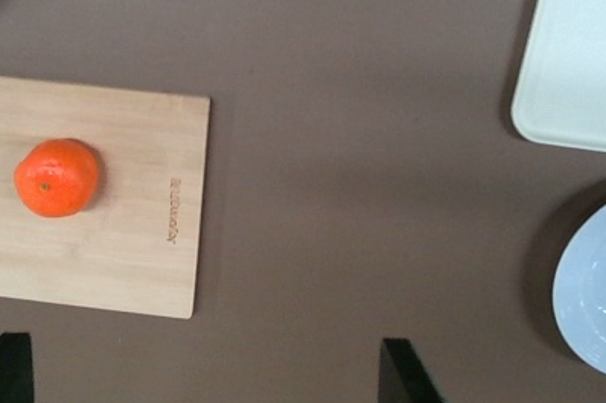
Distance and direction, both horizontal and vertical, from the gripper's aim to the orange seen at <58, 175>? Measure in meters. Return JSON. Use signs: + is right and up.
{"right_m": -0.159, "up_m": 0.004}
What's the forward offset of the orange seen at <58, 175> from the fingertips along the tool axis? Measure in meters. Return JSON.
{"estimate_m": 0.374}
